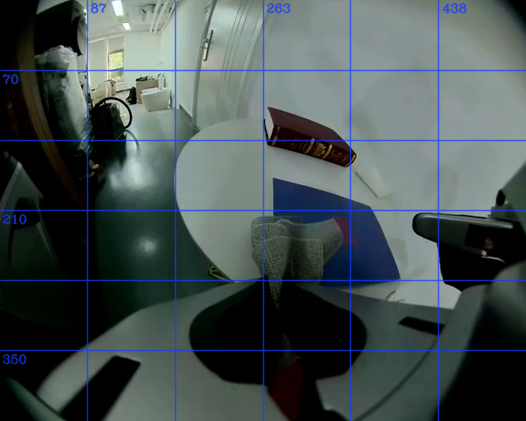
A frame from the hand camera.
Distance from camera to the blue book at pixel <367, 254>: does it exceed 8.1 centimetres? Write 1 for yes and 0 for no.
1
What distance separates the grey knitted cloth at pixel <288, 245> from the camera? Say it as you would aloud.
Eleven centimetres.
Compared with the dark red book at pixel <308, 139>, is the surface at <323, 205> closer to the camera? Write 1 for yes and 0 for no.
1
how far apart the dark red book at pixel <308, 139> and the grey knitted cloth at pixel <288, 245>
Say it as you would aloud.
Twenty-five centimetres.
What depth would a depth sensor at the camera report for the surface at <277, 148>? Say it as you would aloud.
Twenty-eight centimetres.
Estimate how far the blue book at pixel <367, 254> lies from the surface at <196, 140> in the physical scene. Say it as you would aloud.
Thirty-four centimetres.
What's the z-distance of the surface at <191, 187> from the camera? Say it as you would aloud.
Sixteen centimetres.
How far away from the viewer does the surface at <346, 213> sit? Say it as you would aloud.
Twenty-one centimetres.
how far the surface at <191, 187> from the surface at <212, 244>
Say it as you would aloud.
Eight centimetres.
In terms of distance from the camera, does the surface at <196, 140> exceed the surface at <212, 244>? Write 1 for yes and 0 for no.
1
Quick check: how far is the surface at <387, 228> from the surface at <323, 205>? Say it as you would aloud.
Seventeen centimetres.
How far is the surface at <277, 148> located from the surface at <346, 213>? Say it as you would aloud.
Nineteen centimetres.
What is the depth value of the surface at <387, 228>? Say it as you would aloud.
Twenty-two centimetres.
